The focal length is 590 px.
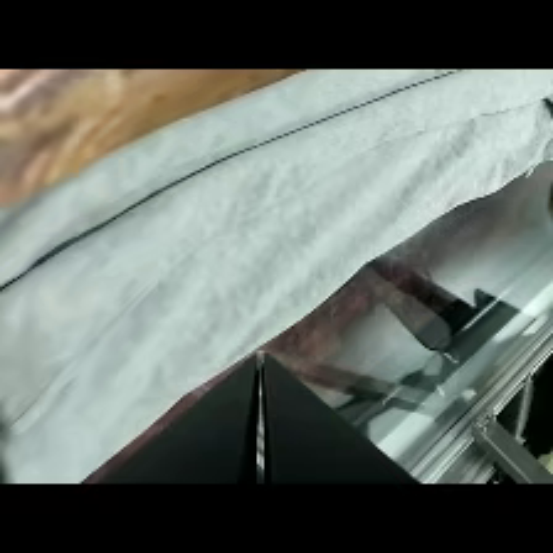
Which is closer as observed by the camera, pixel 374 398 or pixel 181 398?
pixel 181 398

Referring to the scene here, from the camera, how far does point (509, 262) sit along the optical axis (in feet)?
1.886

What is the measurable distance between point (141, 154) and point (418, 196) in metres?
0.231

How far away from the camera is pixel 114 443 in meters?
0.305

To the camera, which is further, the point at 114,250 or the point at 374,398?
the point at 374,398

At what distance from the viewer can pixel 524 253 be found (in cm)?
58.7

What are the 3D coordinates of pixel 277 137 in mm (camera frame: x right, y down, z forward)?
(10, -76, 301)

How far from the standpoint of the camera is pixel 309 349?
397mm

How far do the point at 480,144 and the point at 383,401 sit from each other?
0.222 m

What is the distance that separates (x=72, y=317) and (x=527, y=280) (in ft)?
1.681

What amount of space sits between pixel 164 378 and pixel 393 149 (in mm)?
200

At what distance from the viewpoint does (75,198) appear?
23.7cm

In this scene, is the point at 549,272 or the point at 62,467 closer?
the point at 62,467

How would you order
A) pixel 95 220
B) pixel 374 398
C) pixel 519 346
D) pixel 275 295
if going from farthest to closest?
pixel 519 346
pixel 374 398
pixel 275 295
pixel 95 220

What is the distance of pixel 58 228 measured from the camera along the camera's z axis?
23.7cm

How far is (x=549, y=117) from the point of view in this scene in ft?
1.648

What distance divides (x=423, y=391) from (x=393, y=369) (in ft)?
0.273

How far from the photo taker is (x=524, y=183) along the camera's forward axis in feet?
1.732

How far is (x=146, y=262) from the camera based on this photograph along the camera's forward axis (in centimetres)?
27.5

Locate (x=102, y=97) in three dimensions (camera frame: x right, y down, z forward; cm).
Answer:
(-6.0, -7.3, 22.8)

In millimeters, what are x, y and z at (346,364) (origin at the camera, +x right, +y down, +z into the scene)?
(66, 58, 437)

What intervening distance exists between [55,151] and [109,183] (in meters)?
0.027

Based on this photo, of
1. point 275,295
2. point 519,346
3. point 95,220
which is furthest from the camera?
point 519,346
